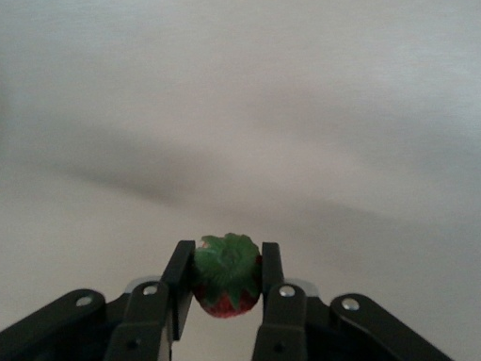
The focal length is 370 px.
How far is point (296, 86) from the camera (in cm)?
23.7
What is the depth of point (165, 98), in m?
0.239
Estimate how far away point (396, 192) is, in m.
0.253
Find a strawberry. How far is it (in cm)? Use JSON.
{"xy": [227, 262], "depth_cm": 14.5}
